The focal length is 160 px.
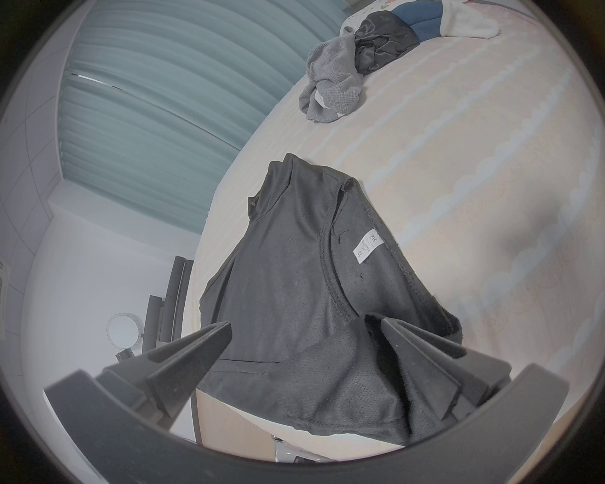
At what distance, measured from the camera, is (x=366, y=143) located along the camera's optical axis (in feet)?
0.642

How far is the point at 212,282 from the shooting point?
457 mm

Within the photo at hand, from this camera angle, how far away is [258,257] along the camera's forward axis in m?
0.298

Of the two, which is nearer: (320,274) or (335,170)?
(320,274)

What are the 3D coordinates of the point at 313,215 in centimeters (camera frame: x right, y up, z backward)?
(1.6, 3.6, -21.8)

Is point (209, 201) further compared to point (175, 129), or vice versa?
point (209, 201)

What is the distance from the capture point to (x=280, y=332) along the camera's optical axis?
19.4 cm

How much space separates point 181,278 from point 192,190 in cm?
121.0

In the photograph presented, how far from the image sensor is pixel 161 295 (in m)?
1.727

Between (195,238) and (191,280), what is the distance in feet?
5.953

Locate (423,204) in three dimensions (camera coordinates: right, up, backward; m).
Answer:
(0.109, 0.034, -0.124)

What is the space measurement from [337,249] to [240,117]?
156.9 centimetres

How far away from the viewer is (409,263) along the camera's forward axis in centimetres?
12.0

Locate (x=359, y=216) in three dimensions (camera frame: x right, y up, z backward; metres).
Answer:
(0.061, 0.028, -0.166)

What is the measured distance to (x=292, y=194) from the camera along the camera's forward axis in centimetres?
27.2

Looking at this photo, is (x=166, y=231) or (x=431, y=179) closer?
(x=431, y=179)

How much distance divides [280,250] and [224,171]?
1.744m

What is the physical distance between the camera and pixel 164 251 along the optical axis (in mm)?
1925

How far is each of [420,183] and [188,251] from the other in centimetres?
275.1

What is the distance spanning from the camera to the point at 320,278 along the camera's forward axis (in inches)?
6.91

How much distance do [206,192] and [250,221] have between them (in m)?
1.848

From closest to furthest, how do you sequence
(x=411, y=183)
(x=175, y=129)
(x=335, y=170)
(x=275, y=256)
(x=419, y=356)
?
(x=419, y=356) < (x=411, y=183) < (x=335, y=170) < (x=275, y=256) < (x=175, y=129)

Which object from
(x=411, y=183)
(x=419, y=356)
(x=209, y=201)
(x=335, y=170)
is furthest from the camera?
(x=209, y=201)
